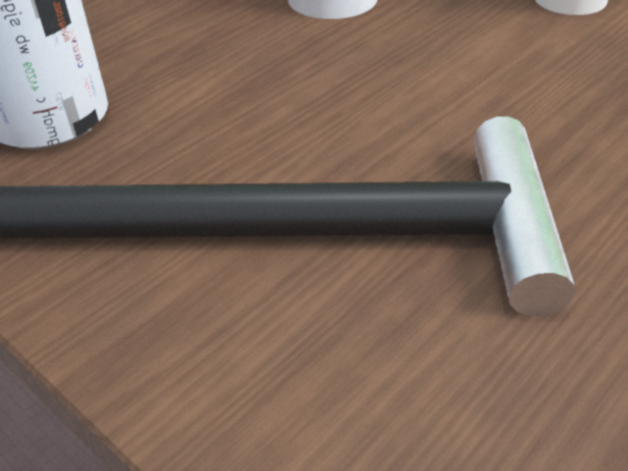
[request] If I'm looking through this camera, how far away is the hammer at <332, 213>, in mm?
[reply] 336 millimetres
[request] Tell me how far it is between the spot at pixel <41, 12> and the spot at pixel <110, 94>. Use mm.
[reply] 94 millimetres
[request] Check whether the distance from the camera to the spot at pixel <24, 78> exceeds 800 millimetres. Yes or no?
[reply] no
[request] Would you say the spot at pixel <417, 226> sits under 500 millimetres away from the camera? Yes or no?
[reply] yes
